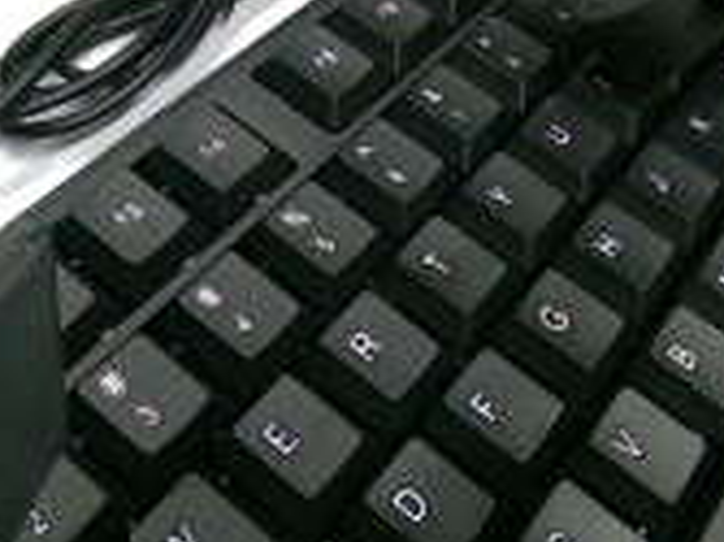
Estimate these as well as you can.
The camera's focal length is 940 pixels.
Is it the case that the point at <526, 435> lies farther from the camera than the point at <184, 41>?
A) No B) Yes
-> A
Give me the range from the camera to the point at <617, 140>.
A) 8 centimeters B) 17 centimeters
-> B
what is distance of the point at <678, 88> to the camera
A) 9 centimeters B) 27 centimeters C) 13 centimeters D) 19 centimeters
-> D
camera to the point at <75, 266> distance pls
A) 37 centimeters B) 59 centimeters C) 23 centimeters D) 14 centimeters
-> D
